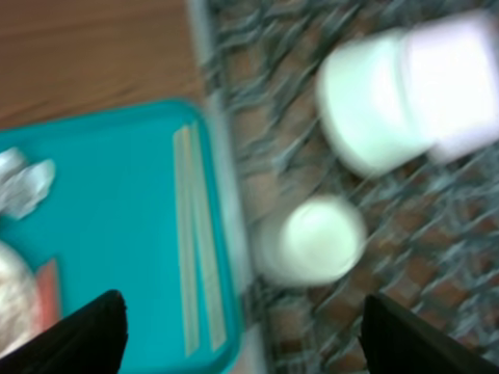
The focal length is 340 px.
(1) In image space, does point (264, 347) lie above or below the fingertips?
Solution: In the frame, point (264, 347) is below the fingertips.
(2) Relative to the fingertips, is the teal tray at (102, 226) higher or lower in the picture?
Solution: In the picture, the teal tray at (102, 226) appears higher than the fingertips.
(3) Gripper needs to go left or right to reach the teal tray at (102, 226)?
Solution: Relative to the gripper, the teal tray at (102, 226) is on the left.
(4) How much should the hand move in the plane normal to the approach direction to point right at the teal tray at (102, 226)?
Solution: To line the gripper up with the teal tray at (102, 226) in its own frame, it should move 16.0 centimeters to the left and 12.8 centimeters down.
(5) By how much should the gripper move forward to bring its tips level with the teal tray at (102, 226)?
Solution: The teal tray at (102, 226) lies ahead of the gripper tips, along the gripper axis, by 25.2 centimeters.
